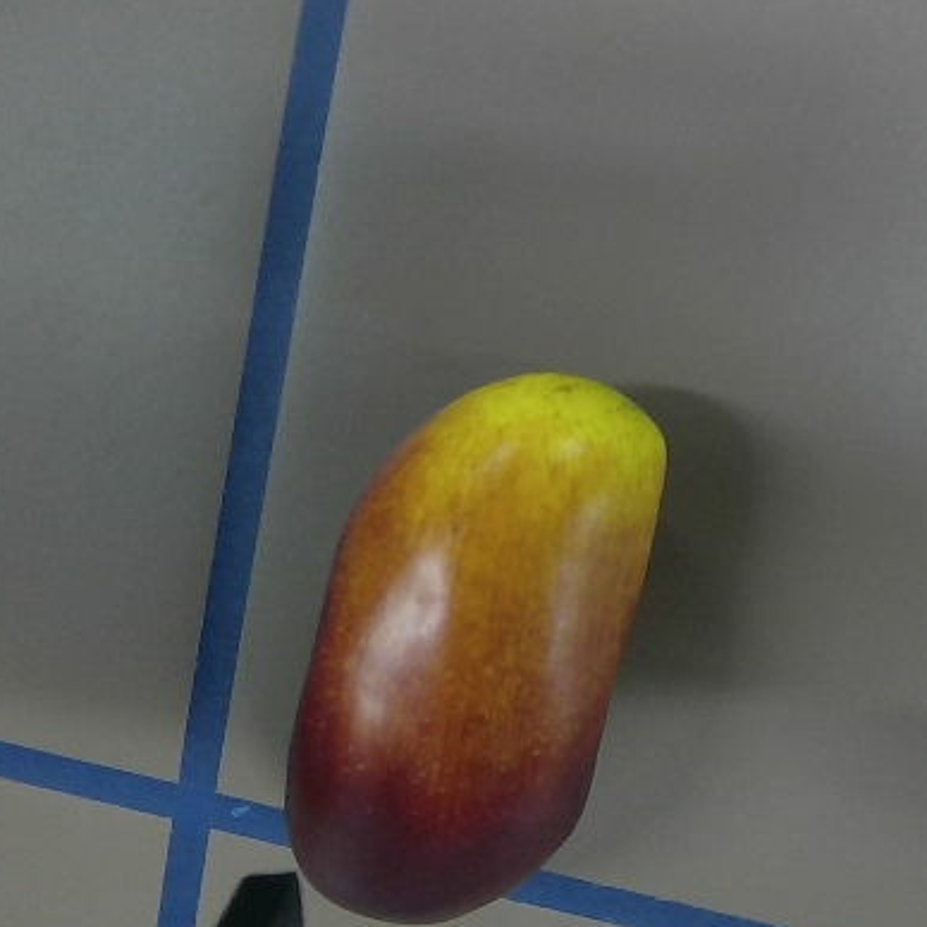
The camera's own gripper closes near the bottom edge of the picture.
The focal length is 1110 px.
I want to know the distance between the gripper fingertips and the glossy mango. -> 5.6 centimeters
